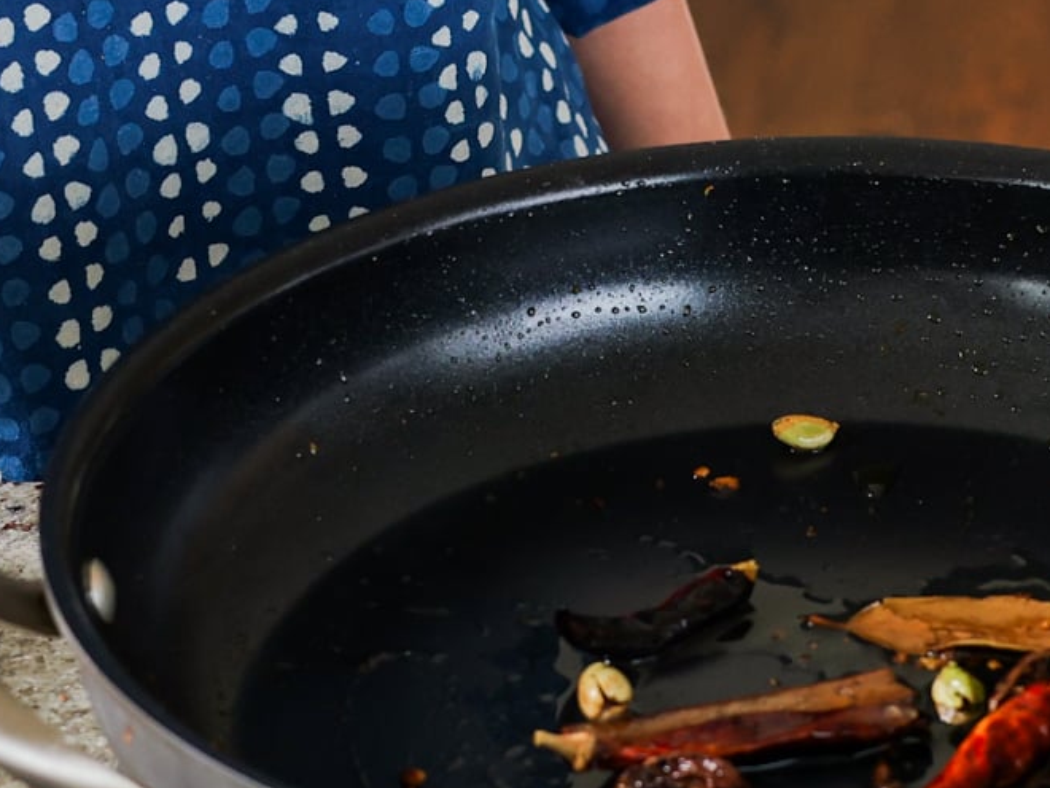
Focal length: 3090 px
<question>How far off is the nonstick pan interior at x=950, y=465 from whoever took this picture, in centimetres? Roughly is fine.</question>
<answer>65 centimetres</answer>
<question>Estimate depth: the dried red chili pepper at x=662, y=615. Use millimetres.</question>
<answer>591 millimetres</answer>
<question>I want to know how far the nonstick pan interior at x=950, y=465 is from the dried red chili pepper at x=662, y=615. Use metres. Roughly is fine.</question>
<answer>0.09 metres</answer>
